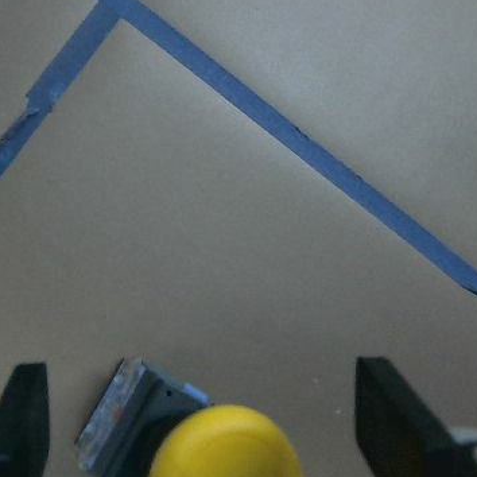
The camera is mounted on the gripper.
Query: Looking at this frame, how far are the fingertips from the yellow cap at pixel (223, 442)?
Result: approx. 0.016 meters
